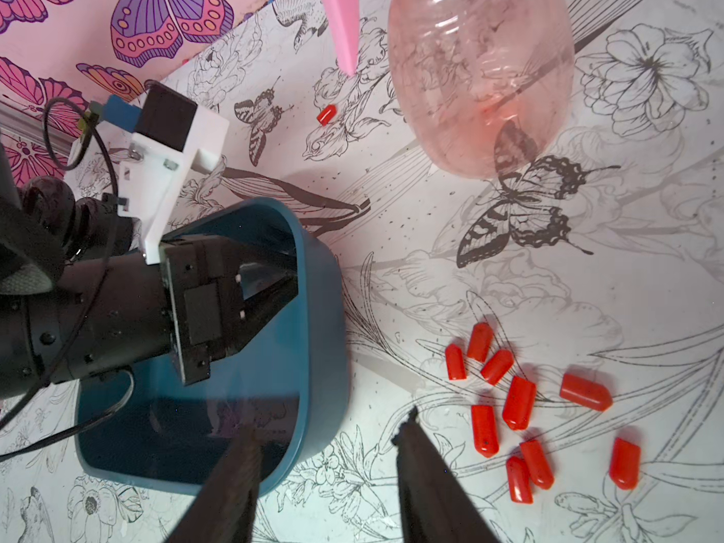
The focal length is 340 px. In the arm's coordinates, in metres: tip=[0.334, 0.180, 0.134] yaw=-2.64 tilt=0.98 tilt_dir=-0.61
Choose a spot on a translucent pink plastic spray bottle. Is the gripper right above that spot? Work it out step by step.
Translucent pink plastic spray bottle: pixel (478, 16)
Going straight down, the gripper lands at: (452, 419)
Offset right in the picture ~ 0.054 m
Offset up in the picture ~ 0.140 m
Picture right, in the arm's axes = (cos(yaw), sin(yaw)) = (cos(-2.64), sin(-2.64)) = (-0.877, -0.481)
Picture up, in the arm's axes = (-sin(yaw), cos(yaw)) = (0.481, -0.877)
Move = offset right * picture right + offset up * picture up = 0.054 * (-0.877, -0.481) + 0.140 * (0.481, -0.877) = (0.020, -0.149) m
Target = tip + move = (0.334, 0.180) + (0.020, -0.149) = (0.354, 0.031) m
Distance to move = sqrt(0.020**2 + (-0.149)**2) = 0.150 m
Lined up (within 0.02 m)? 0.150 >= 0.02, so no
